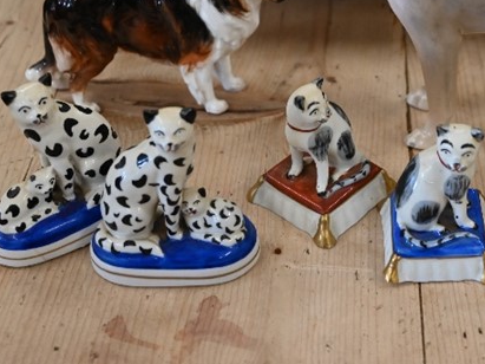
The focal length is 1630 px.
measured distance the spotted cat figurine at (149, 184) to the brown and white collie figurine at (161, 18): 107 millimeters
